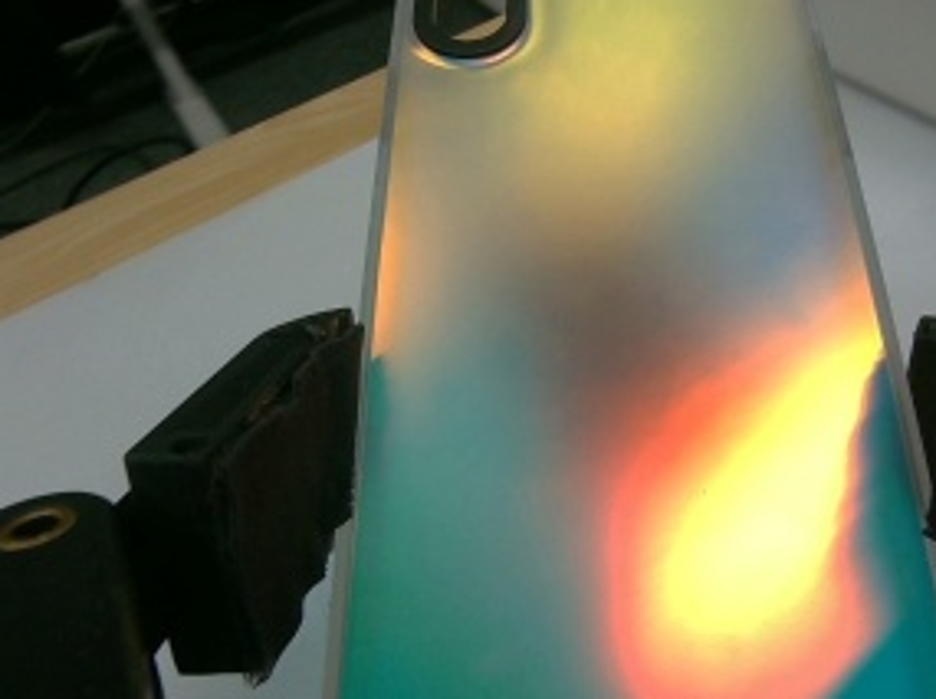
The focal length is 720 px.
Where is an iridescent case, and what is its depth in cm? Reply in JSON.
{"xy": [638, 549], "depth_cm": 8.5}
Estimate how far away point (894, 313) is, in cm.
28.7
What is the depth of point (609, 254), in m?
0.098
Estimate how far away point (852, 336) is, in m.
0.091
